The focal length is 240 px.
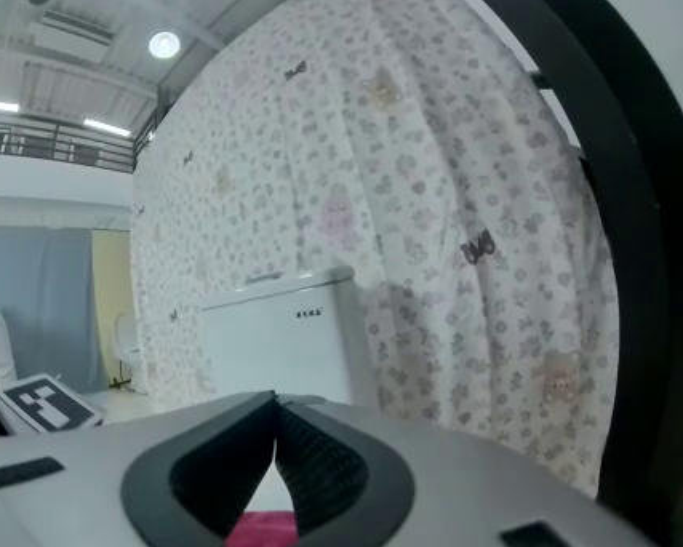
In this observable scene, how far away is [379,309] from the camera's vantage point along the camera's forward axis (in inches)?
22.49

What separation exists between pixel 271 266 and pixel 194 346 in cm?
55.8

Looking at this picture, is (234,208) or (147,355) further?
(147,355)

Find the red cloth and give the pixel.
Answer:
(261, 546)

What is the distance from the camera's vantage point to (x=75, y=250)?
1.467 meters

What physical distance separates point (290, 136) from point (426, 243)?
1.600 feet

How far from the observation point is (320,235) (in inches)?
24.93

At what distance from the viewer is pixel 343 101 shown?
0.592 meters

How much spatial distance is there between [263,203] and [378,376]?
583 millimetres

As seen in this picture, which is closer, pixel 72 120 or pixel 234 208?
pixel 234 208

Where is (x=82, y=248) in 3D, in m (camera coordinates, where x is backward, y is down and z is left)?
(-1.524, -0.265, 2.537)

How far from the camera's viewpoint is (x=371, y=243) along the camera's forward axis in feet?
1.914

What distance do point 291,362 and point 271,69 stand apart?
36.21 inches

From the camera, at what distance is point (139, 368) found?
5.312 feet

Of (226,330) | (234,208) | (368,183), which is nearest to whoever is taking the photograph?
(226,330)

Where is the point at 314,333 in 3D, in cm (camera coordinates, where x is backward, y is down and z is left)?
(-38.7, 9.8, 4.2)

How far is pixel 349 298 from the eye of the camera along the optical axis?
42.4 cm

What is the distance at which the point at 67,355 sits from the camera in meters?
1.266
